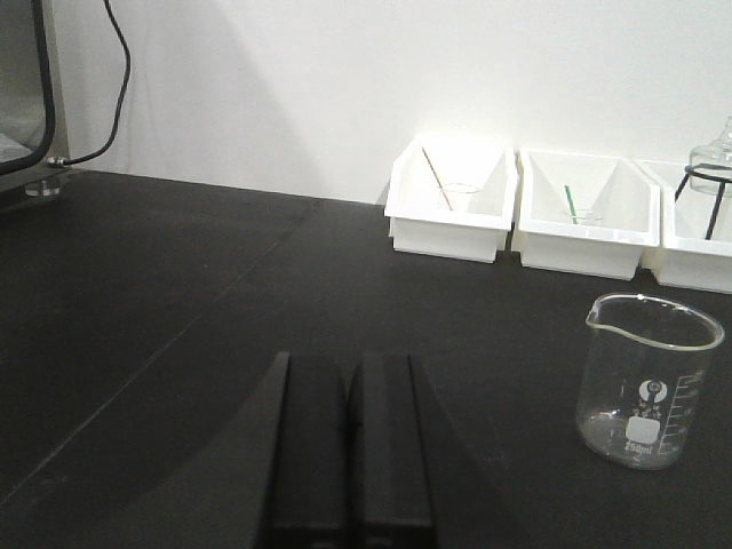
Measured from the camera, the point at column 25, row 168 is 81.3 cm away.
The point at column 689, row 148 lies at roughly 82.4 cm from the camera.
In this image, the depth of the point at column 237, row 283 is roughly 61.8 cm.
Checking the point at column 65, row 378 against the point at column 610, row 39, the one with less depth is the point at column 65, row 378.
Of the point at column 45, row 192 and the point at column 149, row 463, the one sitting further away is the point at column 45, row 192.
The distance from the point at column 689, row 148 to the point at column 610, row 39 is 19.5 cm.
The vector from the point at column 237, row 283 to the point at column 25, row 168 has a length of 42.0 cm.
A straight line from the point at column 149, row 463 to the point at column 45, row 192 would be 64.9 cm long.
